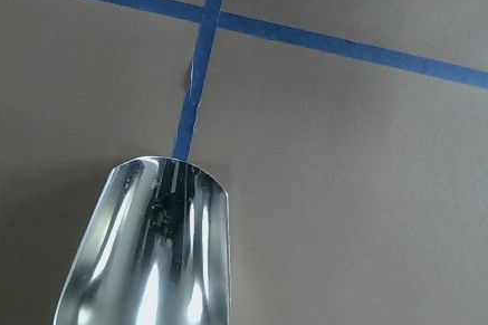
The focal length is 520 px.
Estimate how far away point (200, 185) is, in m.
0.316
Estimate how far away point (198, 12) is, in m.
0.318
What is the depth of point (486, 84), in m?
0.330
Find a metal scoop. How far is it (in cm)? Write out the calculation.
Position in the image: (141, 319)
Edge pixels: (59, 301), (228, 316)
Span in the image = √((228 - 59)² + (316 - 301)²) = 170 px
Physical span ≈ 9.8 cm
Depth = focal length · physical span / span in the image = 520 · 9.8 / 170 = 30.0 cm
